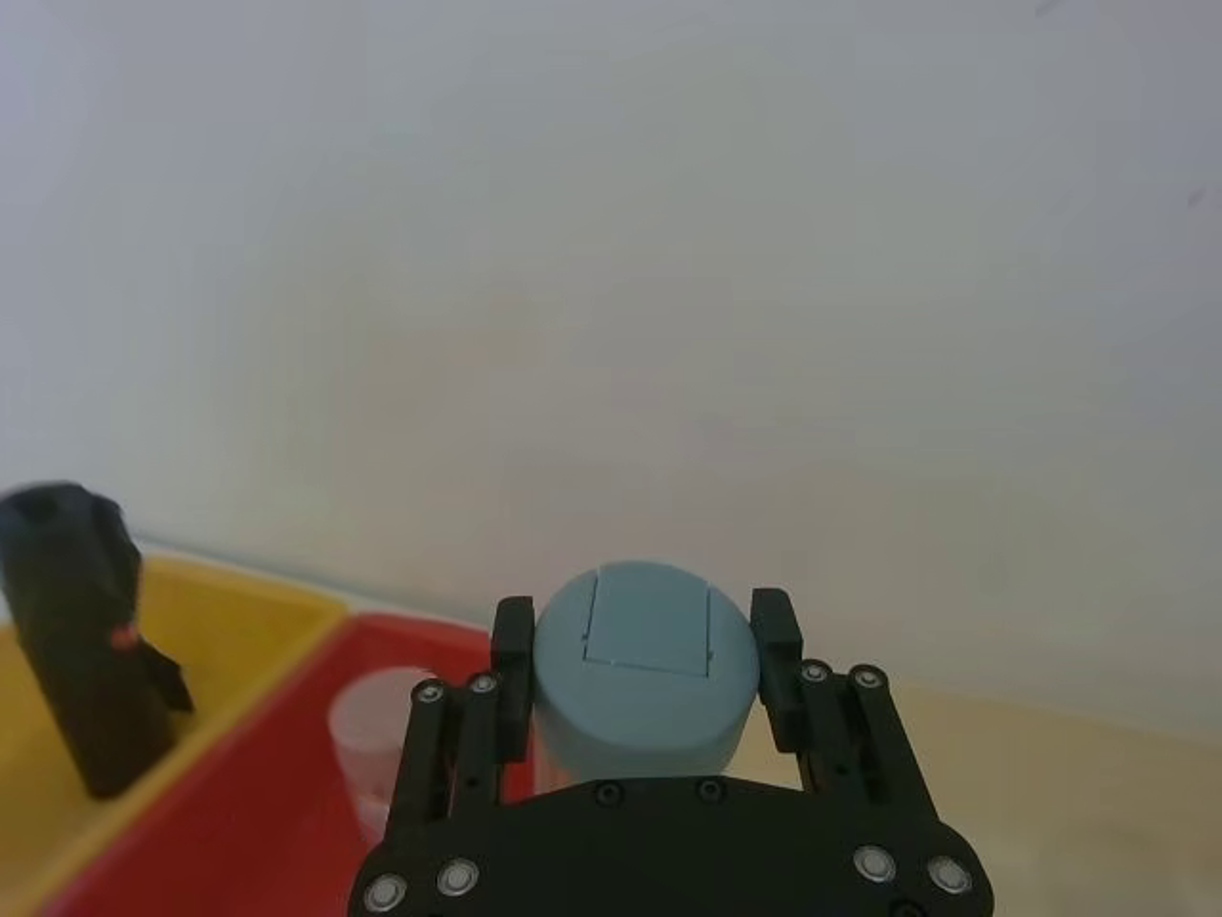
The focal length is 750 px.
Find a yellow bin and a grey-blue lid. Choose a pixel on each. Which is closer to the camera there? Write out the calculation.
Yellow bin: pixel (239, 631), depth ~ 43.8 cm
Grey-blue lid: pixel (646, 667), depth ~ 15.4 cm
Depths: 15.4 < 43.8
Closer: grey-blue lid
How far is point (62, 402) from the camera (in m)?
0.569
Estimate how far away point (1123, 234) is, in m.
0.300
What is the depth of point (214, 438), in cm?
52.8
